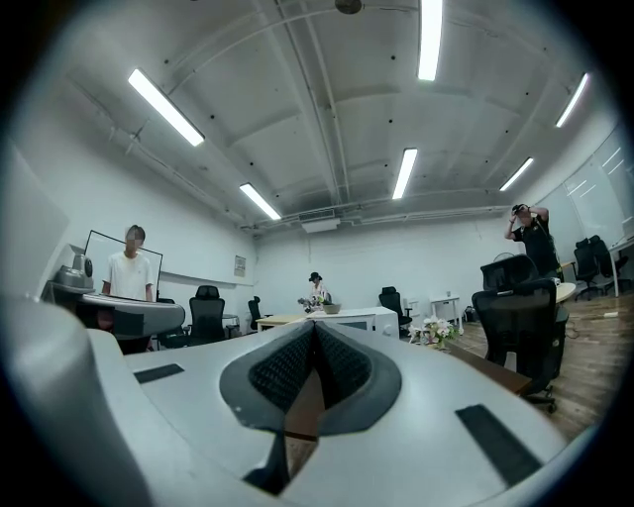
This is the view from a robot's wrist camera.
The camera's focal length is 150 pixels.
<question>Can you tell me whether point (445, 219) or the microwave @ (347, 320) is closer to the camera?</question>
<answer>the microwave @ (347, 320)</answer>
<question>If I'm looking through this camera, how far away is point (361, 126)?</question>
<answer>2.03 m</answer>
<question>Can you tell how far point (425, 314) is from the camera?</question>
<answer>2.99 m</answer>
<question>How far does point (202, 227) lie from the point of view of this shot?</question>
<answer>2.82 m</answer>
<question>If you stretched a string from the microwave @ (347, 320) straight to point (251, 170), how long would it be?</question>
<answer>3.02 m</answer>
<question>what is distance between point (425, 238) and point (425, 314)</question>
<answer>1.93 m</answer>
